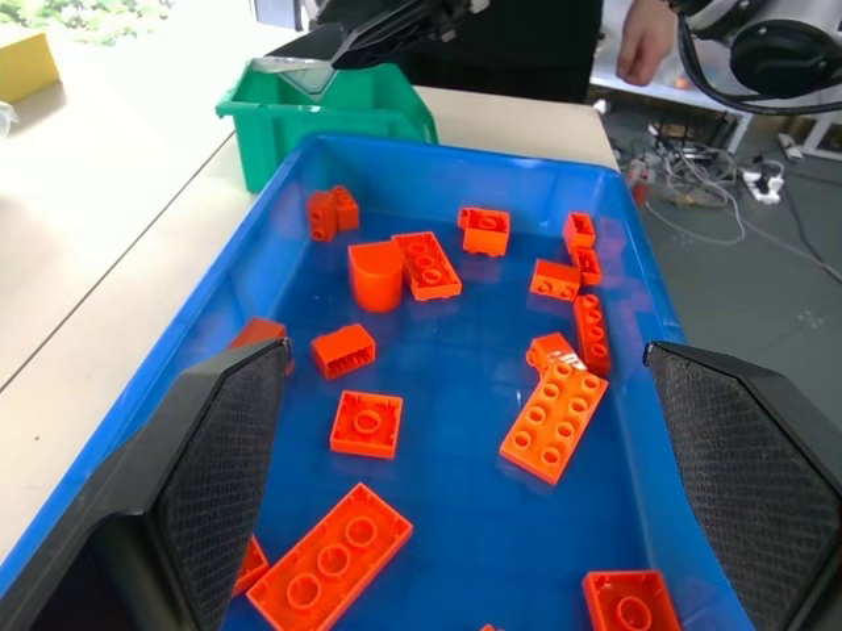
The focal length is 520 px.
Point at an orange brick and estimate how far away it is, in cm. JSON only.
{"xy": [545, 434], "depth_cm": 24.8}
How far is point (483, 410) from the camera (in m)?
0.271
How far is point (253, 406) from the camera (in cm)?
8.2
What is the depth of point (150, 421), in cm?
6.7
